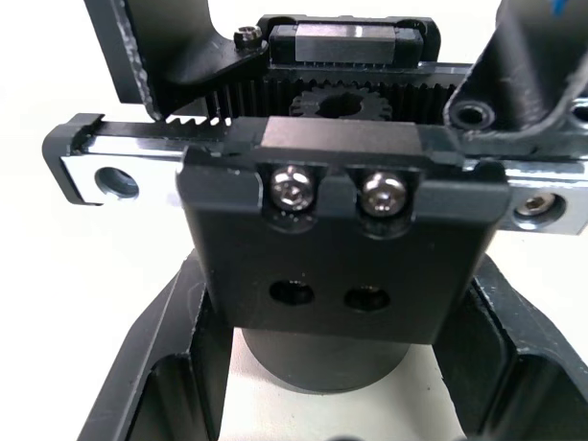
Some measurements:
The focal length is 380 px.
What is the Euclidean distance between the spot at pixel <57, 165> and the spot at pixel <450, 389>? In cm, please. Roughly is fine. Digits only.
8
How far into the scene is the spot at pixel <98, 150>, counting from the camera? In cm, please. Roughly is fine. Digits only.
6
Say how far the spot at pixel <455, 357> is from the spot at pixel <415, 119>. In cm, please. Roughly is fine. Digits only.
5
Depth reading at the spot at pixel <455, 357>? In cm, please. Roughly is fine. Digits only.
7
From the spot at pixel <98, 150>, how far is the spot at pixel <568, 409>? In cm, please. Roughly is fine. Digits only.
8
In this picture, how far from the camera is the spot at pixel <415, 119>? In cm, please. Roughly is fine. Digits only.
7
